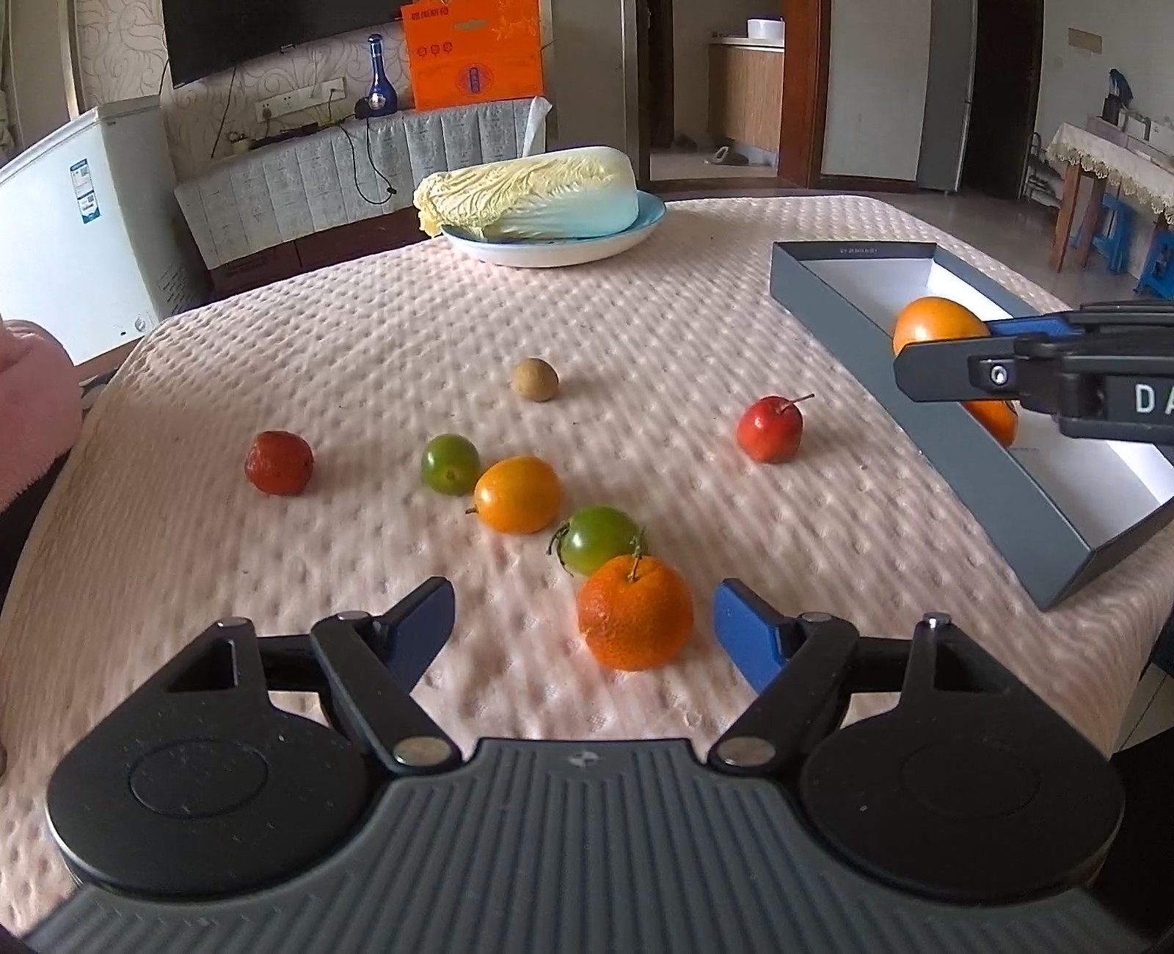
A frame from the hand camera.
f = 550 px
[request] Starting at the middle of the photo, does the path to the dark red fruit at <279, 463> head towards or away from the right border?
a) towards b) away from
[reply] b
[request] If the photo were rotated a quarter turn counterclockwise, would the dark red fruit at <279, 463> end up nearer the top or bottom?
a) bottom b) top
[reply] a
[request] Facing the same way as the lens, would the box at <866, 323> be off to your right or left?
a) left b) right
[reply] b
